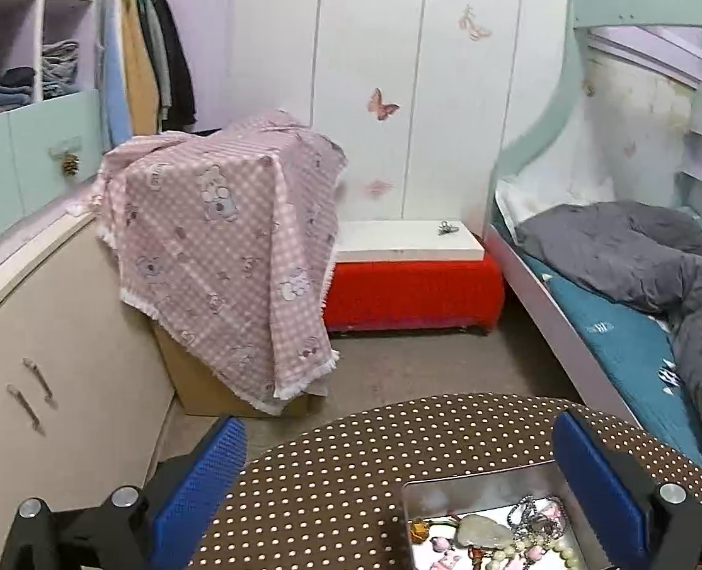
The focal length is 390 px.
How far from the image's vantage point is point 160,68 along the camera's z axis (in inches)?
39.88

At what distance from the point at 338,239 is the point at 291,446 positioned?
1207 millimetres

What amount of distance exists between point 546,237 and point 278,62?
120.1 centimetres

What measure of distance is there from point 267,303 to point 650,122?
1904mm

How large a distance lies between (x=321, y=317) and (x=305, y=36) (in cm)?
107.9

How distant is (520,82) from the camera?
135.0cm

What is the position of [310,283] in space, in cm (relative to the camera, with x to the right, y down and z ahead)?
(-9.5, -0.4, 92.3)

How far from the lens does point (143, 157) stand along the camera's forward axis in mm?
890

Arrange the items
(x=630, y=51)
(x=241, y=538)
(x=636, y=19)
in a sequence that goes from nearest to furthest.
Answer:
(x=241, y=538) → (x=636, y=19) → (x=630, y=51)

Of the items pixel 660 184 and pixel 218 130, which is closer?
pixel 218 130

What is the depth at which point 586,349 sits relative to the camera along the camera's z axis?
2.915 feet

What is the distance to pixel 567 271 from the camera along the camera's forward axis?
3.740ft

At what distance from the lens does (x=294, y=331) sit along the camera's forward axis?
910 millimetres

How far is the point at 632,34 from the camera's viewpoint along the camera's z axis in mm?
1121

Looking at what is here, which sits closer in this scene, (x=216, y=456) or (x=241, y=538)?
(x=216, y=456)

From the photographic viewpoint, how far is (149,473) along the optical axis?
93.3cm

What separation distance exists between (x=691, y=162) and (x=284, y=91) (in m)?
2.031

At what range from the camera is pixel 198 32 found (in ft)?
3.755

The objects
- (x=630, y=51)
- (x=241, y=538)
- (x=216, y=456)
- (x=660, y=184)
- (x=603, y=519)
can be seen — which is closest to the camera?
(x=603, y=519)

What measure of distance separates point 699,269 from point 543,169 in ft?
3.006

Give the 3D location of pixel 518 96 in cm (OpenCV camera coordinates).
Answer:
(67.3, -80.4, 138.0)

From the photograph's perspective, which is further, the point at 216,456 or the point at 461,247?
the point at 461,247

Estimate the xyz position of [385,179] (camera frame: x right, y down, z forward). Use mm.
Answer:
(136, -441, 1576)
